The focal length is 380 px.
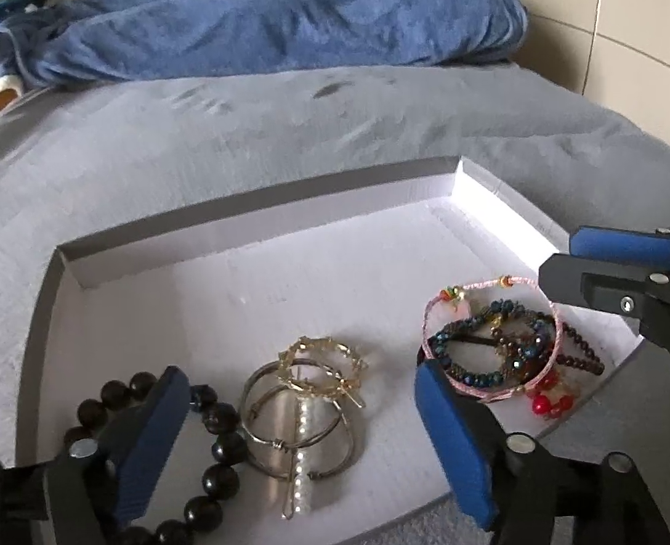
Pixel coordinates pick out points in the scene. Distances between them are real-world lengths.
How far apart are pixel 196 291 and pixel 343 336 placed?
88mm

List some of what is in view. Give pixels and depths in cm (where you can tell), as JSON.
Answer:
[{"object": "shallow white tray", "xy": [242, 211], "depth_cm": 22.4}, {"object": "pearl hair clip", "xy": [303, 458], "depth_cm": 13.8}, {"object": "black bead bracelet", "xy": [220, 483]}, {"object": "rumpled blue blanket", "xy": [303, 20], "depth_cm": 71.8}]

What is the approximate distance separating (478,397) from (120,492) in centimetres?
14.9

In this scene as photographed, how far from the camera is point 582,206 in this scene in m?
0.306

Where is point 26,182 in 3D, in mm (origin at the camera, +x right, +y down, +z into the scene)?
(-353, -105, 322)

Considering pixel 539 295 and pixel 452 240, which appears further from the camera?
pixel 452 240

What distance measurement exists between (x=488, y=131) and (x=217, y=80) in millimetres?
498

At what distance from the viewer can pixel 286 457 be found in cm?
14.1

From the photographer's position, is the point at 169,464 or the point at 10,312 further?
the point at 10,312

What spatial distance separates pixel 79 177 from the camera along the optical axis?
1.070 ft

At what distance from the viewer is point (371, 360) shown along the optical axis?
17.8 centimetres

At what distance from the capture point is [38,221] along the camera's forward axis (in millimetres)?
264

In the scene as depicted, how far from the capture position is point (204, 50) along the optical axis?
689mm

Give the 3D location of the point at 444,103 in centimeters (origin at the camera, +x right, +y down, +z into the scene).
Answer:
(16.8, -25.1, 51.3)

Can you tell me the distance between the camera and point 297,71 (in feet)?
2.347

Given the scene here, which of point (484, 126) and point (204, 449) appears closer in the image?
point (204, 449)

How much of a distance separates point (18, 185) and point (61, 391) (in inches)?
13.23

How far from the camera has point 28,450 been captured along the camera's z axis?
9.8 centimetres
